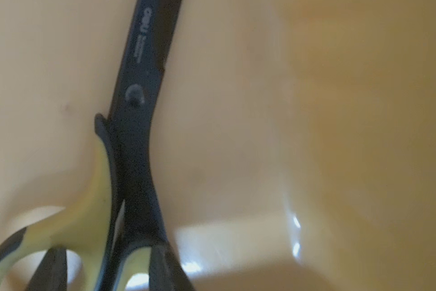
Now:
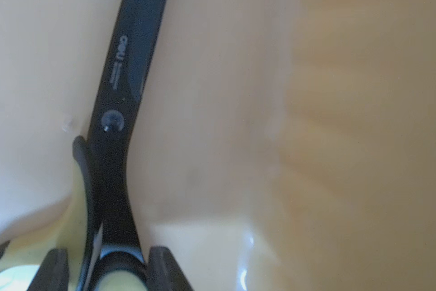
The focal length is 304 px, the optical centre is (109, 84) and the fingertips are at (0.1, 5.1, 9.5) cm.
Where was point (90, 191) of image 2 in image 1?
[114, 168]
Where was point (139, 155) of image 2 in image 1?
[163, 130]
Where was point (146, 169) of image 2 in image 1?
[170, 143]
